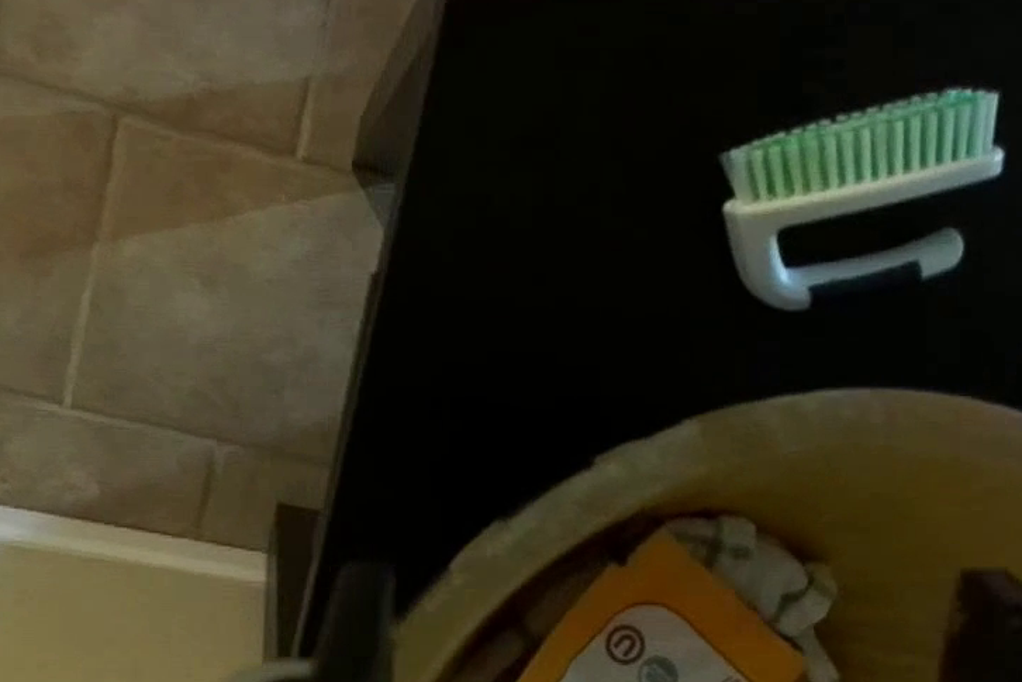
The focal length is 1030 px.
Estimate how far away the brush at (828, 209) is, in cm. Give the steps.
Real span ≈ 10.6 cm
Opposite edges: (728, 235), (1003, 166)
Span in pixels = √((1003 − 728)² + (235 − 166)²) = 284 px
Depth = focal length × real span / span in pixels = 1030 × 10.6 / 284 = 38.4 cm
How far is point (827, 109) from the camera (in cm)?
40.4
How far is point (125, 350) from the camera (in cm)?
108.1
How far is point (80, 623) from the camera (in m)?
0.832
